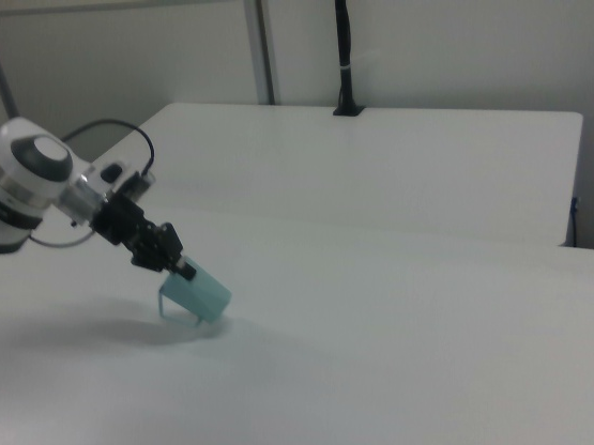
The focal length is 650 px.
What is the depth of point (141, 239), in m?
1.021
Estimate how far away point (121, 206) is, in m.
1.004
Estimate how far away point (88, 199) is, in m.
0.982
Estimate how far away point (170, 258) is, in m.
1.038
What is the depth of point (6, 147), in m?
0.896
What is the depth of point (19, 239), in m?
0.932
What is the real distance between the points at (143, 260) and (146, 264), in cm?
0.8
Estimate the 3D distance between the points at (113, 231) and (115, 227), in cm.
0.8
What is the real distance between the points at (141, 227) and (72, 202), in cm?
11.0
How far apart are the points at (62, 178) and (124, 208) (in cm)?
12.2
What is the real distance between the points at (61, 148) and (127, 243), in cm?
19.1
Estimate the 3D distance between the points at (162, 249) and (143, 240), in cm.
3.3
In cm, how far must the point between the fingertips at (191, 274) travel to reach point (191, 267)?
1.7
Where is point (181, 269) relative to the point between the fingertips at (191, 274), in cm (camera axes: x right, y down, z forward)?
-1.4, -0.9, -1.5
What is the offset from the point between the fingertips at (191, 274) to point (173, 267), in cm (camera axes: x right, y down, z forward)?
-2.7, -1.1, -0.9
